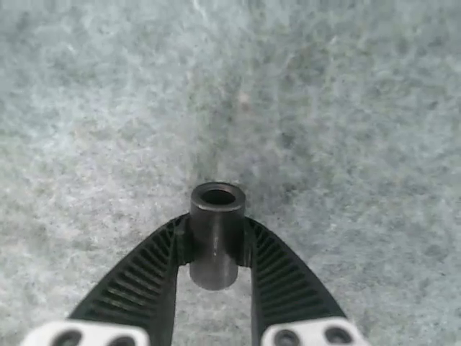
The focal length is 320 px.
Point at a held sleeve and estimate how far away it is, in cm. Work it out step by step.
Location: (217, 249)
Edges: (216, 290), (217, 182)
Size in the image = √((217 − 216)² + (290 − 182)²) = 108 px
Real size ≈ 3.9 cm
Distance from the camera = focal length × real size ÷ size in the image = 320 × 3.9 ÷ 108 = 11.6 cm
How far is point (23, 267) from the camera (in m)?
0.145
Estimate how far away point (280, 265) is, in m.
0.100
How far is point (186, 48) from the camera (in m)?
0.118
